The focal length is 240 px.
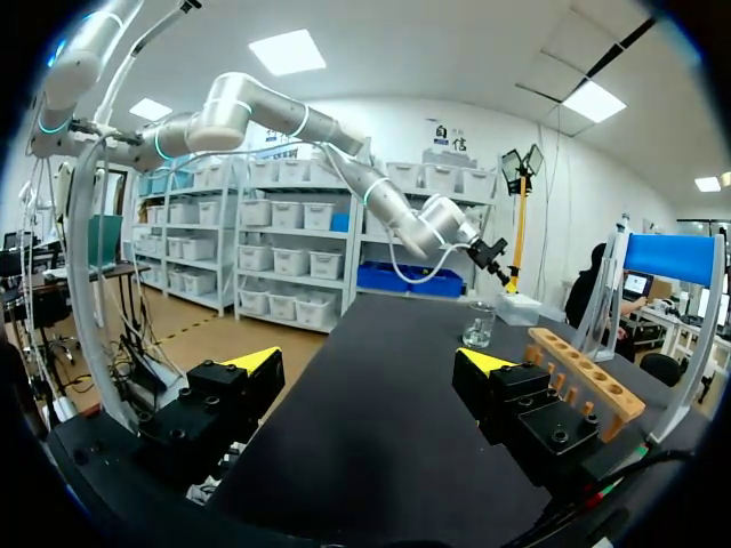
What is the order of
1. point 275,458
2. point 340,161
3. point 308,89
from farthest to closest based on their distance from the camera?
point 308,89, point 340,161, point 275,458

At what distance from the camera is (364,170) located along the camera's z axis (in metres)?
0.62

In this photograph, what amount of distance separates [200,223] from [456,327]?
265.9cm

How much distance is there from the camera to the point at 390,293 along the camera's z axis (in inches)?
75.20

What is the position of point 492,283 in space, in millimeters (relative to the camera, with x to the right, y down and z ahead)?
(1273, 173, 2277)

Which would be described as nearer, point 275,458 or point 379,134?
point 275,458

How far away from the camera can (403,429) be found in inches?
8.40

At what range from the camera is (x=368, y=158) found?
187.8 cm

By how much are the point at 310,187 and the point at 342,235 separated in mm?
562

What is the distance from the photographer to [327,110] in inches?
92.67

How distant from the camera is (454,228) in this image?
616 mm

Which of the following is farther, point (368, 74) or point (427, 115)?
point (427, 115)

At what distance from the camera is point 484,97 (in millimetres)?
1912

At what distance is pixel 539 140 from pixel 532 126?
0.672ft

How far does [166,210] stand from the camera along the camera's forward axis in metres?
2.19

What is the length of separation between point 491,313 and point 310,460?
396 mm

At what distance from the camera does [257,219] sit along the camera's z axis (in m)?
1.98

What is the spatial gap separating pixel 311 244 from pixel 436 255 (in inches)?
51.75

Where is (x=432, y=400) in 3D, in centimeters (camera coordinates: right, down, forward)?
(8.0, 17.1, 26.9)

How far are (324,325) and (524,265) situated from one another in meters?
2.15

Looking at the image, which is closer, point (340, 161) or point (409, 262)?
point (340, 161)

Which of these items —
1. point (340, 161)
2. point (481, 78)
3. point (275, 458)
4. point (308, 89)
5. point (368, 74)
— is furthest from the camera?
point (308, 89)

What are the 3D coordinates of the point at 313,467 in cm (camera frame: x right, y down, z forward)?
(-4.9, 17.4, 15.1)
